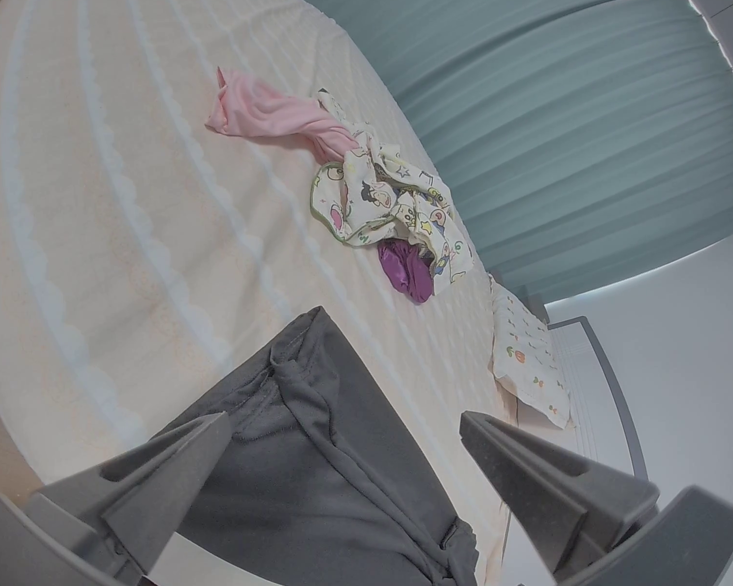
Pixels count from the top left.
**Question:** Find the depth of the spot at (474, 140). [m]
**Answer:** about 1.3 m

**Question:** In this photo, does the spot at (402, 85) lie less than 2 m from the point the shot was taken from? Reply YES or NO.
**Answer:** YES

**Question:** If I'm looking through this camera, how far away is the spot at (321, 474)? [m]
**Answer:** about 0.2 m

**Question:** How far does the camera sit from the spot at (518, 201)? [m]
**Answer:** about 1.4 m

**Question:** Would the spot at (172, 398) be farther from the viewpoint than the spot at (467, 158)? Reply YES or NO.
**Answer:** NO

**Question:** Next, the distance between the spot at (467, 158) and the spot at (172, 398). [m]
**Answer:** about 1.7 m

